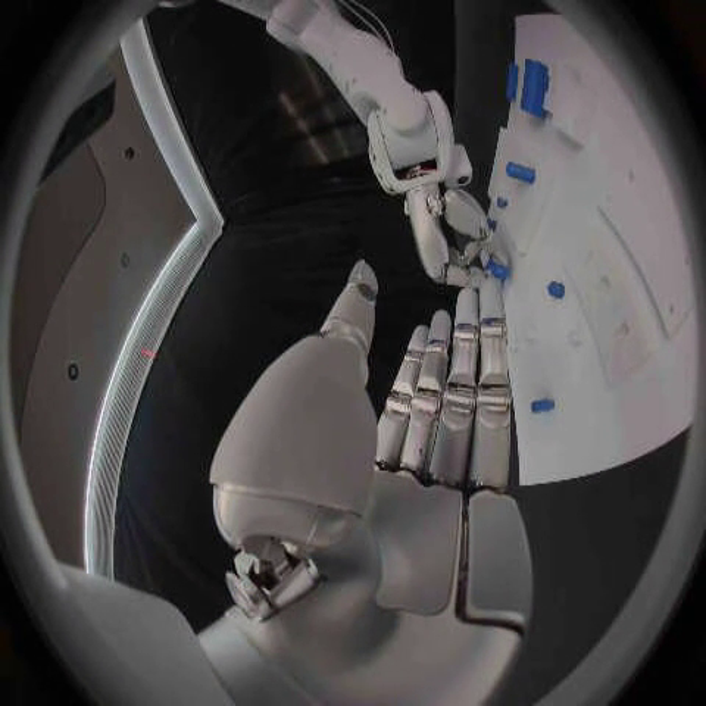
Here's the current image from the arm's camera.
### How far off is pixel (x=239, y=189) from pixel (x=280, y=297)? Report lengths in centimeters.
99.6 cm

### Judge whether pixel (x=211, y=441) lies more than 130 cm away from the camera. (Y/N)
N

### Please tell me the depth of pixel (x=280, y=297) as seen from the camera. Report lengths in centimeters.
91.0 cm

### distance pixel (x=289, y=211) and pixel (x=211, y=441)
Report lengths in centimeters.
124.8 cm

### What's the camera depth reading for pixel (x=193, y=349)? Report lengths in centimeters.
84.6 cm

